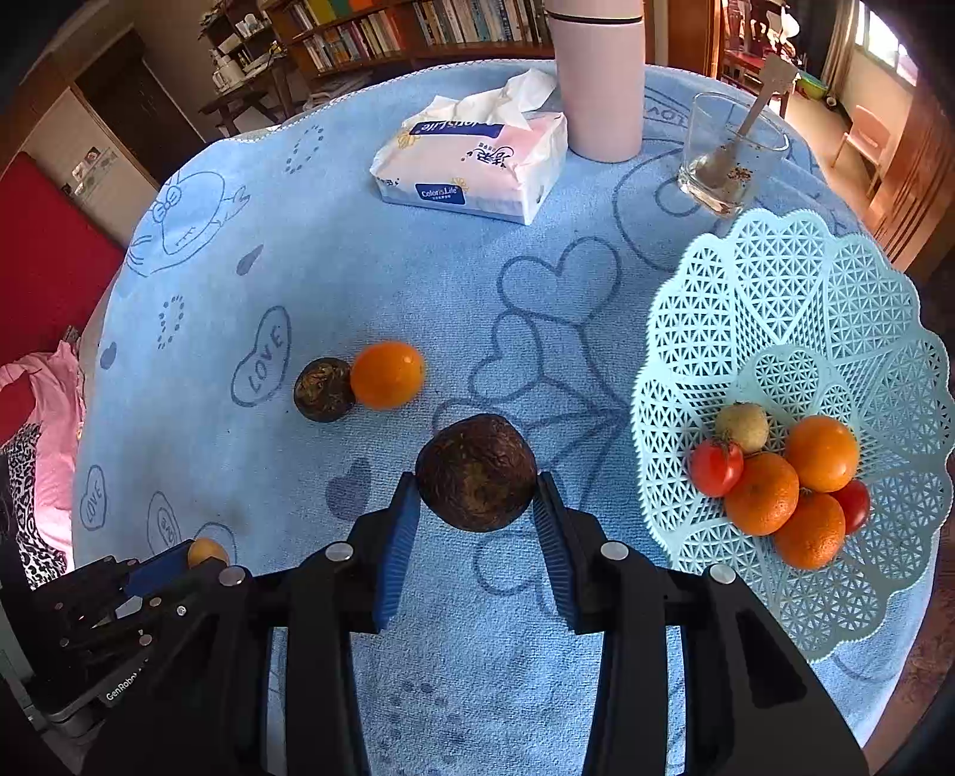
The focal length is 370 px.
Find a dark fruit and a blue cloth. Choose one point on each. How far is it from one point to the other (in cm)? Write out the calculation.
Dark fruit: at (476, 473), depth ~ 11.2 cm
Blue cloth: at (267, 259), depth ~ 27.9 cm
Difference across the image ~ 23.6 cm
Depth difference = 27.9 - 11.2 = 16.7 cm
Total distance = sqrt(difference across the image**2 + depth difference**2) = sqrt(23.6**2 + 16.7**2) = 28.9 cm
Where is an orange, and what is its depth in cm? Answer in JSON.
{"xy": [761, 502], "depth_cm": 11.7}
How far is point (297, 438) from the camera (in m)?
0.216
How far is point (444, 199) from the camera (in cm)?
22.8
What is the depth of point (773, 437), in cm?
14.4
